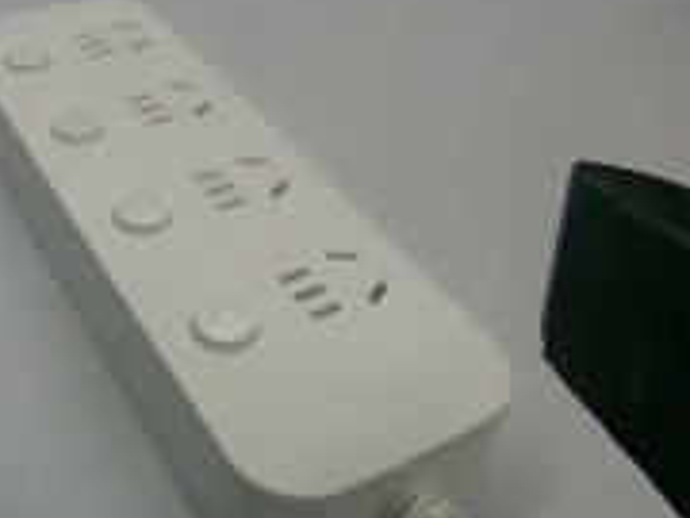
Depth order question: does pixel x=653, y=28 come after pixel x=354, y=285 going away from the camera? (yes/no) Yes.
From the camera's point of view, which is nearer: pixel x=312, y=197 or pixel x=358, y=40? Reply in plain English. The nearer one is pixel x=312, y=197.
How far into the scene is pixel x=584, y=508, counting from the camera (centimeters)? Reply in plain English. Close to 20.0 cm.
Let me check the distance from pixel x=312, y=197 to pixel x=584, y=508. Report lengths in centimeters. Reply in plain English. Estimated: 9.7 cm.
